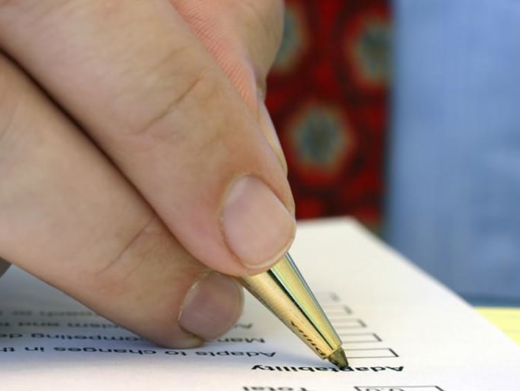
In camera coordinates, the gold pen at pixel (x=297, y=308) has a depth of 18 centimetres.
